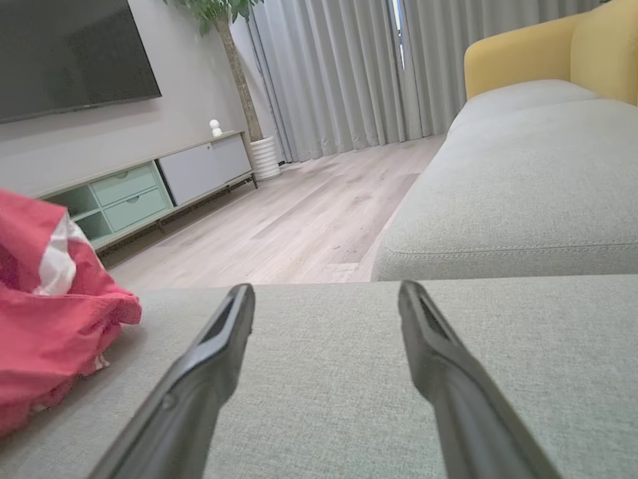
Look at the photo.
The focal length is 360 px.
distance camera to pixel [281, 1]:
3.51 m
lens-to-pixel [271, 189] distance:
2.95 m
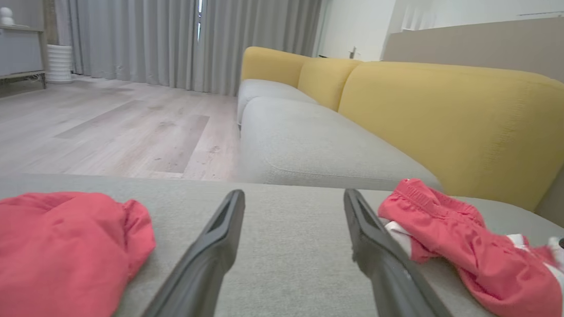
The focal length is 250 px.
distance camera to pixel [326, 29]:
3.07 m
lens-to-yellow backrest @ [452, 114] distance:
0.78 m
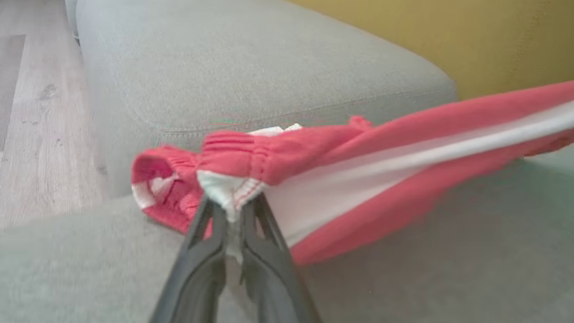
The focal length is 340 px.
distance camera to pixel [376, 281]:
0.19 m
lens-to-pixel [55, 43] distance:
1.52 m
